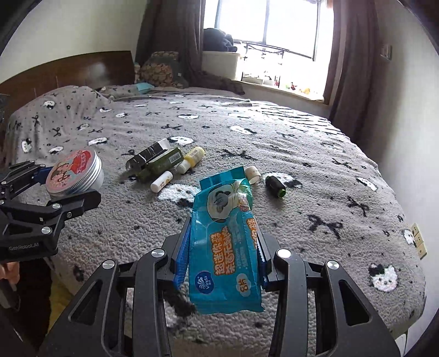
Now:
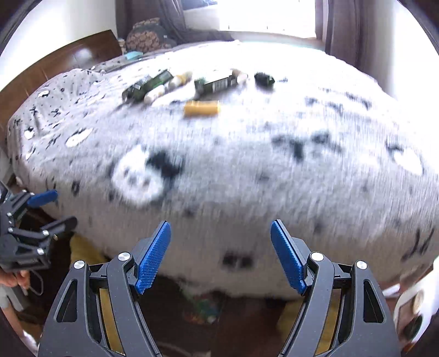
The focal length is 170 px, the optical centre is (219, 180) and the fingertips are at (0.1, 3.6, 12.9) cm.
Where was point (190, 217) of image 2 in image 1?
[200, 343]
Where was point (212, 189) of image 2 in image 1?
[219, 328]
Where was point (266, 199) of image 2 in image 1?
[259, 338]
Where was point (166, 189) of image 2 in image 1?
[179, 322]
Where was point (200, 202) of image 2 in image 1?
[209, 335]
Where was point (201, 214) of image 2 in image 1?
[209, 342]
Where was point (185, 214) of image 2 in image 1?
[196, 341]
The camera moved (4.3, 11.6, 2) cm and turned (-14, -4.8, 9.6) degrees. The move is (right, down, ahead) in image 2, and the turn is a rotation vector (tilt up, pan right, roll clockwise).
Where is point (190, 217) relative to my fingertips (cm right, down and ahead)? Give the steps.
Match in image 1: (200, 343)
Lens distortion: too large to triangulate
Depth by eye ≈ 14.2 cm
Right of the camera = (x - centre x) · depth / focal length = (190 - 219) · 14.2 / 170 = -2.4 cm
Down from the camera = (y - centre y) · depth / focal length = (217 - 180) · 14.2 / 170 = 3.1 cm
Offset = (right, down, depth) - fingertips = (-2.4, 3.1, 14.2) - (0.1, 3.6, 12.9) = (-2.5, -0.5, 1.3) cm
If I closed now, would that point be between the fingertips? maybe
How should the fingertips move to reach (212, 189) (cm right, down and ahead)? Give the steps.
Match in image 1: (219, 328)
Lens distortion: too large to triangulate
Depth by eye ≈ 14.7 cm
Right of the camera = (x - centre x) · depth / focal length = (212 - 219) · 14.7 / 170 = -0.6 cm
Down from the camera = (y - centre y) · depth / focal length = (189 - 180) · 14.7 / 170 = 0.8 cm
Offset = (right, down, depth) - fingertips = (-0.6, 0.8, 14.7) - (0.1, 3.6, 12.9) = (-0.7, -2.8, 1.8) cm
If I closed now, would that point be between the fingertips? no
